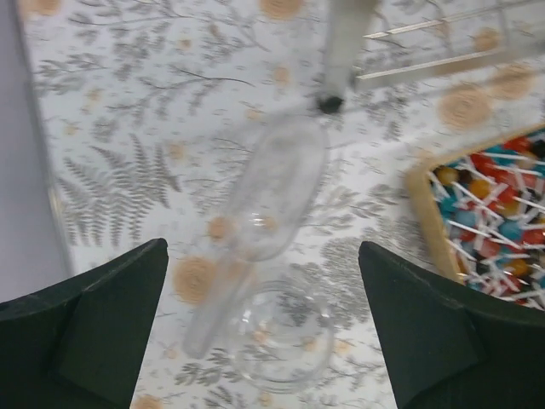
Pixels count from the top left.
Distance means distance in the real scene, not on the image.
Please determine how far apart point (433, 157) and point (42, 13) are. A rough figure will do. Answer in a sentence.
Answer:
The straight-line distance between point (433, 157) and point (42, 13) is 38 centimeters.
How far back from the lens is point (182, 354)? A rough figure will do. Answer in a sentence.
Answer:
The range from the camera to point (182, 354) is 32 centimeters.
Depth check: which is nearer the camera, point (192, 260) or point (443, 281)? Answer in a sentence.
Answer:
Of point (192, 260) and point (443, 281), nearest the camera position is point (443, 281).
